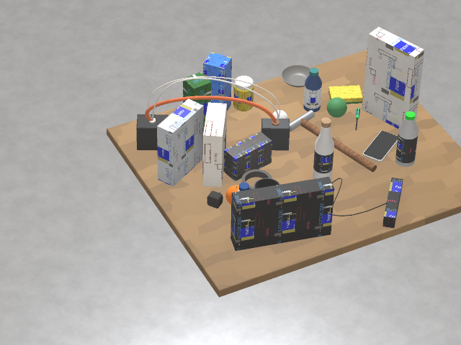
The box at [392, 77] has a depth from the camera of 17.1 feet.
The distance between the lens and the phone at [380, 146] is 17.2 feet.
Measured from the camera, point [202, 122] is 16.7 feet away.
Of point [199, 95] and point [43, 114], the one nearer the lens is point [199, 95].
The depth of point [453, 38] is 23.0 feet.
